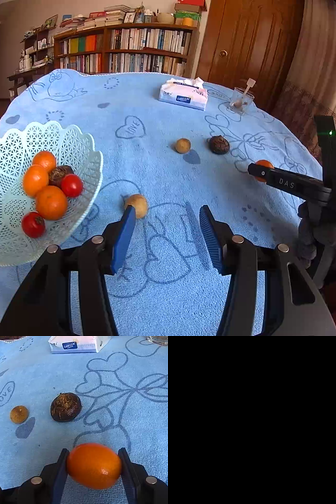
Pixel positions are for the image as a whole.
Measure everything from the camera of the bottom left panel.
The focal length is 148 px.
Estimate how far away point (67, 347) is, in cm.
29.9
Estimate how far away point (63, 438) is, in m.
0.166
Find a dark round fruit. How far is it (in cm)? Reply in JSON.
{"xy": [65, 407], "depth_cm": 17.1}
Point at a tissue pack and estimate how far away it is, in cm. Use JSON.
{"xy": [81, 337], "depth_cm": 27.4}
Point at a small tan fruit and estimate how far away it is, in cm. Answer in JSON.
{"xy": [19, 414], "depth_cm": 18.8}
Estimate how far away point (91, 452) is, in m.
0.102
